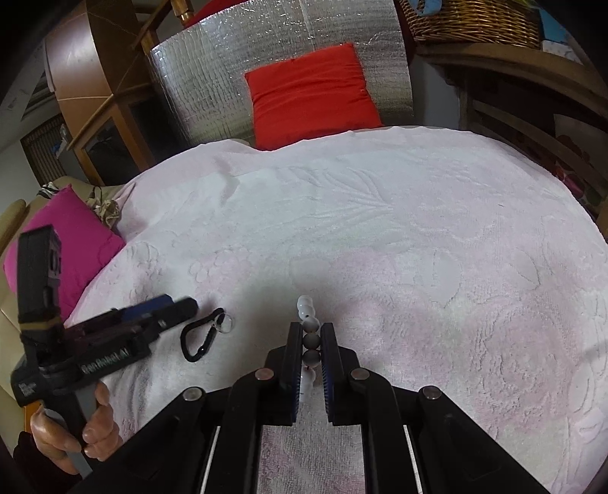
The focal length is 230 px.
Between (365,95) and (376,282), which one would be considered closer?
(376,282)

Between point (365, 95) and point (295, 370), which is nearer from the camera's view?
point (295, 370)

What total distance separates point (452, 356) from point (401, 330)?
0.04m

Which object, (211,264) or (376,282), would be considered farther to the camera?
(211,264)

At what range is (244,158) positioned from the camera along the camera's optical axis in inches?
19.81

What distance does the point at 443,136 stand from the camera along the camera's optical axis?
1.251 ft

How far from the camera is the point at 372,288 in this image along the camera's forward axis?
18.8 centimetres

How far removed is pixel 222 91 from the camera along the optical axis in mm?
694

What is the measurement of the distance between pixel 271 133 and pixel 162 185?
1.168ft

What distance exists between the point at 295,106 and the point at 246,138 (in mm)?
350

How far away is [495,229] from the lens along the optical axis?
0.19 m

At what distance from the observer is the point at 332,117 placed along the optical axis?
0.58 metres

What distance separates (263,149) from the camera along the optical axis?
644mm

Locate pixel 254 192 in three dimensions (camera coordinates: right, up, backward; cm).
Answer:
(-9.1, 12.8, -37.6)

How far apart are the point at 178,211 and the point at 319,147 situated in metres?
0.34

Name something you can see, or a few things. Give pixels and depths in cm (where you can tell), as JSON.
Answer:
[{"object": "pink cushion", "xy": [68, 243]}, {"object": "silver foil panel", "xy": [228, 84], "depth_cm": 67.0}, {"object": "red cushion", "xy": [310, 95], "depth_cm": 57.5}, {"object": "white bead bracelet", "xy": [310, 334]}]

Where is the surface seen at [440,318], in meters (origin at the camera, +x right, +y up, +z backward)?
(0.101, -0.039, -0.155)

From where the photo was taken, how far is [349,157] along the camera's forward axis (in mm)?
377
